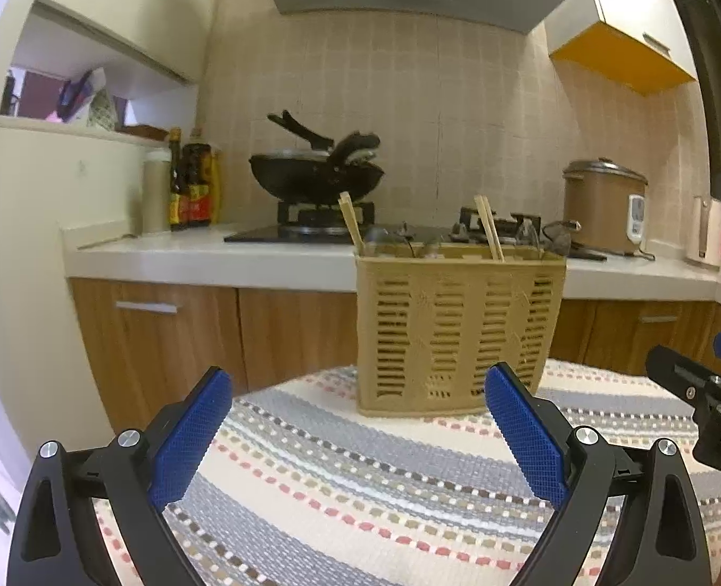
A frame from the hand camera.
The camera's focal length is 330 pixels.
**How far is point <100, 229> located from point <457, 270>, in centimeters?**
71.2 centimeters

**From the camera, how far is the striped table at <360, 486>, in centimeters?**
20.5 centimeters

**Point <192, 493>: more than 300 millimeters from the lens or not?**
nope

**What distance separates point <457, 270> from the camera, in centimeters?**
23.9 centimeters

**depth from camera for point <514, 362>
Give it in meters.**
0.268 meters

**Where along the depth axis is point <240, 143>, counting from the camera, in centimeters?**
93.6 centimeters

